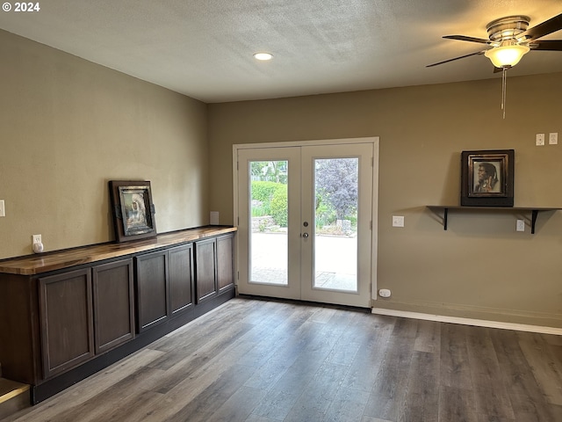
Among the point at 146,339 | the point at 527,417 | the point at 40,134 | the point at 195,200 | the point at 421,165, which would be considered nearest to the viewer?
the point at 527,417

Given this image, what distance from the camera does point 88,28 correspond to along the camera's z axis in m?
2.72

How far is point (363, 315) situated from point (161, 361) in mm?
2308

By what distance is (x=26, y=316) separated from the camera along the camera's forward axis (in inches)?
102

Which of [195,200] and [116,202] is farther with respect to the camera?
[195,200]

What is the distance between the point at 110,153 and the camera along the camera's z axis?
12.1ft

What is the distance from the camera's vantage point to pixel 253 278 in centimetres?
518

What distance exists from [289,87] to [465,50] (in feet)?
6.16

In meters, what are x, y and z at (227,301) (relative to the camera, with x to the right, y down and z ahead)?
(-0.70, 1.19, 4.98)

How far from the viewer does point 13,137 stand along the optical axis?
9.29ft

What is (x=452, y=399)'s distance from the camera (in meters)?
2.68

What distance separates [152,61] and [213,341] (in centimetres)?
269

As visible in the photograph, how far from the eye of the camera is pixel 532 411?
2549mm

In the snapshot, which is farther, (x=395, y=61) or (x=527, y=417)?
(x=395, y=61)

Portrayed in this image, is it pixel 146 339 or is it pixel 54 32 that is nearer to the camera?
pixel 54 32

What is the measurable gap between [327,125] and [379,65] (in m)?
1.19

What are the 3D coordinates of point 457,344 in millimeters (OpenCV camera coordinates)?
(1680, 1269, 3633)

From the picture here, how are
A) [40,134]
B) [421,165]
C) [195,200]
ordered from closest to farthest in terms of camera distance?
[40,134] → [421,165] → [195,200]

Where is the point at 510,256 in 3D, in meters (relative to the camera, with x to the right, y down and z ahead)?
(2.42, 0.48, 4.01)

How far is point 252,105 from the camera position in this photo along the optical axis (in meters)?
5.02

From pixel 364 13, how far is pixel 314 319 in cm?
310

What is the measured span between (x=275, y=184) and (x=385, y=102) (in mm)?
1662

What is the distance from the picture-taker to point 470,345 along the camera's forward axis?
3.59m
